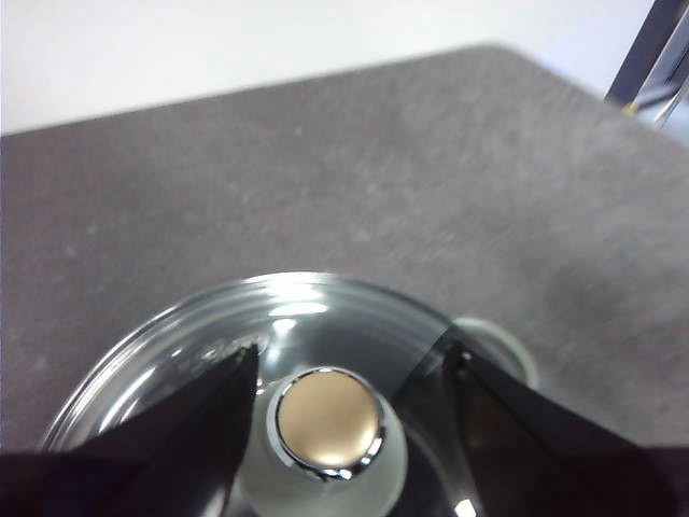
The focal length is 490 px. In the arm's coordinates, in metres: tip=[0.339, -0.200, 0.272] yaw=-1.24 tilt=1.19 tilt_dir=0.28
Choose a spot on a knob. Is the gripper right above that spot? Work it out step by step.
Knob: at (328, 423)
Where the gripper would land: (331, 466)
Offset right in the picture ≈ -0.002 m
Offset up in the picture ≈ 0.016 m
Picture right, in the arm's axes = (cos(yaw), sin(yaw)) = (cos(-1.24), sin(-1.24)) = (0.325, -0.946)
Picture up, in the arm's axes = (-sin(yaw), cos(yaw)) = (0.946, 0.325)
Move = offset right × picture right + offset up × picture up = -0.002 × (0.325, -0.946) + 0.016 × (0.946, 0.325) = (0.014, 0.007) m
Goal = tip + move = (0.339, -0.200) + (0.014, 0.007) = (0.353, -0.193) m
Length of the move = √(0.014² + 0.007²) = 0.016 m
Lined up (within 0.02 m)? 0.016 < 0.02, so yes
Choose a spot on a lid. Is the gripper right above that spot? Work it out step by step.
Lid: at (195, 345)
Where the gripper would land: (331, 466)
Offset right in the picture ≈ -0.074 m
Offset up in the picture ≈ 0.090 m
Picture right, in the arm's axes = (cos(yaw), sin(yaw)) = (cos(-1.24), sin(-1.24)) = (0.325, -0.946)
Picture up, in the arm's axes = (-sin(yaw), cos(yaw)) = (0.946, 0.325)
Move = offset right × picture right + offset up × picture up = -0.074 × (0.325, -0.946) + 0.090 × (0.946, 0.325) = (0.061, 0.099) m
Goal = tip + move = (0.339, -0.200) + (0.061, 0.099) = (0.400, -0.101) m
Length of the move = √(0.061² + 0.099²) = 0.116 m
Lined up (within 0.02 m)? 0.116 ≥ 0.02, so no
